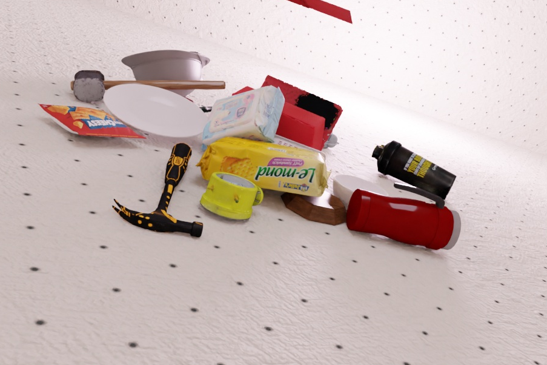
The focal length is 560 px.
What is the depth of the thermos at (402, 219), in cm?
101.9
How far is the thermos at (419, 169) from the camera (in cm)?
146.3
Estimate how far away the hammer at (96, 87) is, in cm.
125.5
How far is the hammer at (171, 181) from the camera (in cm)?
88.3
